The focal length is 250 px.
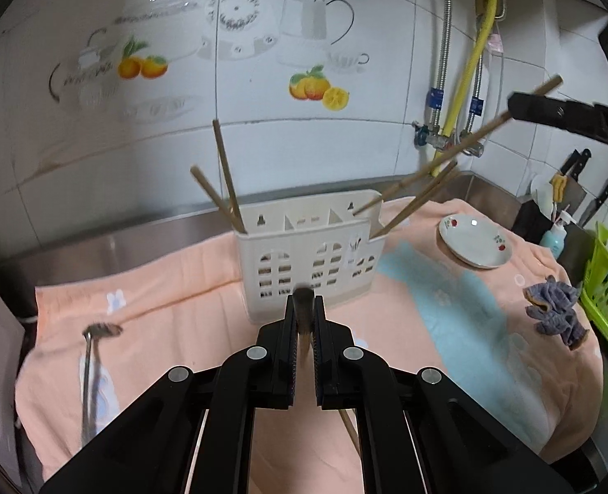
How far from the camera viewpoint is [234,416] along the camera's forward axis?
53mm

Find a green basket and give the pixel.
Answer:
(607, 286)

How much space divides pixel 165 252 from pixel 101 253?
10.2 cm

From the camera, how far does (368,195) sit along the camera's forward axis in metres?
0.336

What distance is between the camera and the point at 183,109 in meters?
0.255

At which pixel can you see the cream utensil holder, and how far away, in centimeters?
(311,262), 28.1 centimeters

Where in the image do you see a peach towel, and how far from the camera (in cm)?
(180, 303), 32.6 cm

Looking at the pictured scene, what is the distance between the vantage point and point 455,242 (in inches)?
18.83

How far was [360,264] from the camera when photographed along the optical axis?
1.060 feet

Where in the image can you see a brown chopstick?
[303, 294]

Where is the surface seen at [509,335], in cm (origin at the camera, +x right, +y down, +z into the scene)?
(33.3, 14.7, 29.3)

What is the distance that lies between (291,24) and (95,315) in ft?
1.634

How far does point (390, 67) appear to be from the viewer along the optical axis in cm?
32.6

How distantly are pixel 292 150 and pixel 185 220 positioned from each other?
183 millimetres

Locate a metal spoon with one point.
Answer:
(87, 376)

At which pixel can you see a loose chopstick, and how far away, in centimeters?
(349, 430), 21.1 centimeters

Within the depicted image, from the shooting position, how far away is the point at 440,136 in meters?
0.386

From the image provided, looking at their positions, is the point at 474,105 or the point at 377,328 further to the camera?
the point at 474,105

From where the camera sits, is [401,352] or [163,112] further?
[401,352]

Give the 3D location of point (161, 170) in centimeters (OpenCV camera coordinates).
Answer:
(-18.9, -10.0, 28.7)

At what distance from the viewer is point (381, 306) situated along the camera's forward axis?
0.356 m

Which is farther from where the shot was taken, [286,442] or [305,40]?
[305,40]

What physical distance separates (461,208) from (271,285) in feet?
1.673
